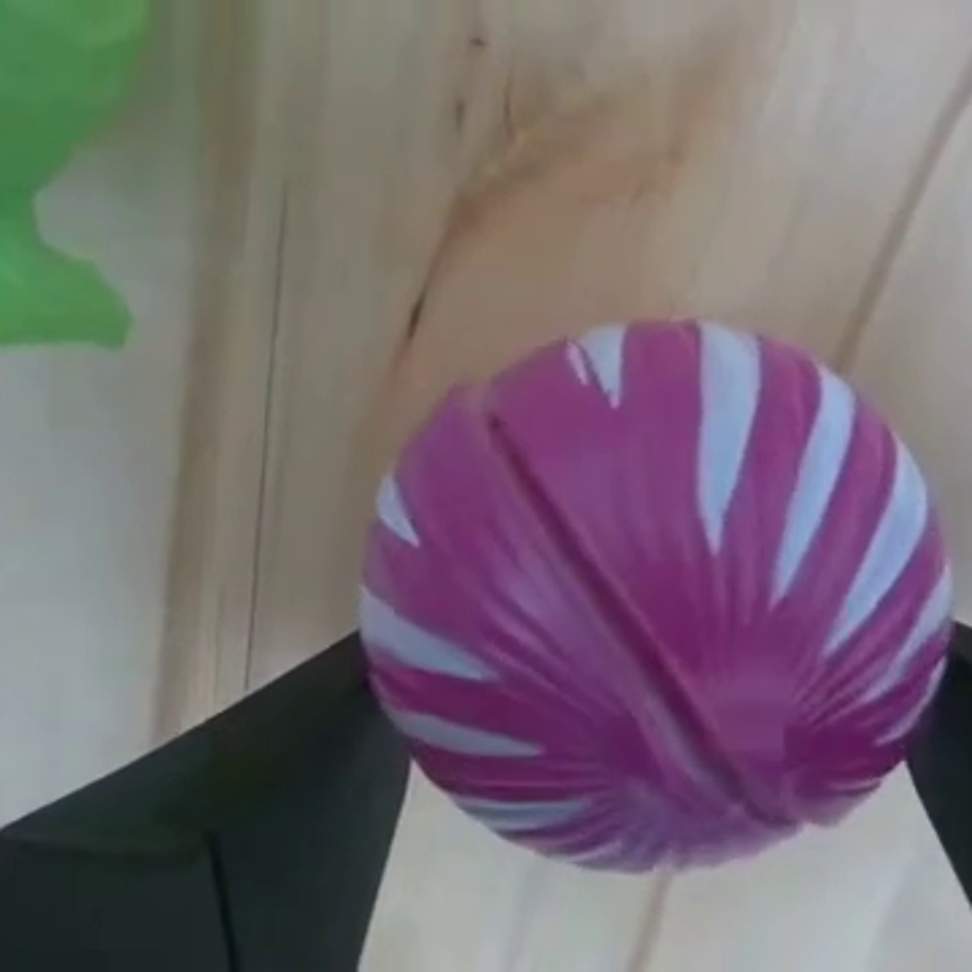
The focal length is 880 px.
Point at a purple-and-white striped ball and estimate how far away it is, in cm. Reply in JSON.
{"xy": [660, 579], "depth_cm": 6.9}
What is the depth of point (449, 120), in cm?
9.2
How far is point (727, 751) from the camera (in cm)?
7.2
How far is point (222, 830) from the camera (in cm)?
5.9
